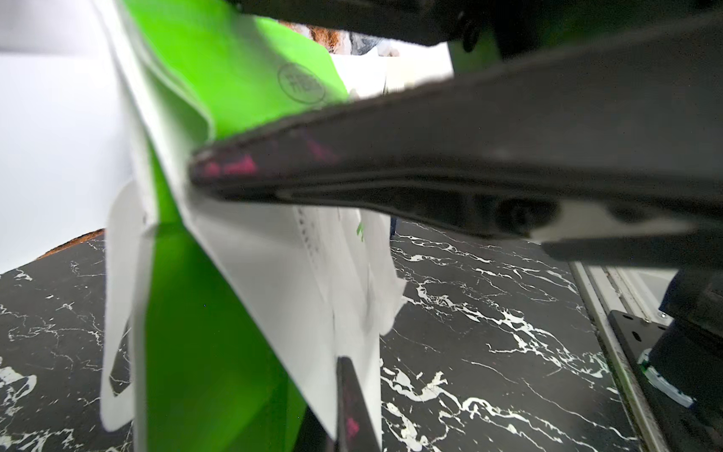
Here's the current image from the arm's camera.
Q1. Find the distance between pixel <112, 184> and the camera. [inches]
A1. 17.4 in

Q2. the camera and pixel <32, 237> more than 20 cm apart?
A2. yes

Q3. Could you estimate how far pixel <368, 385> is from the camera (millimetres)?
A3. 145 mm

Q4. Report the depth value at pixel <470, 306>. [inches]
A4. 15.9 in

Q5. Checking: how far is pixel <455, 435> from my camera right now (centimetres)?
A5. 26.3 cm

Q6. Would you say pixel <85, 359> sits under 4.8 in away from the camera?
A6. no

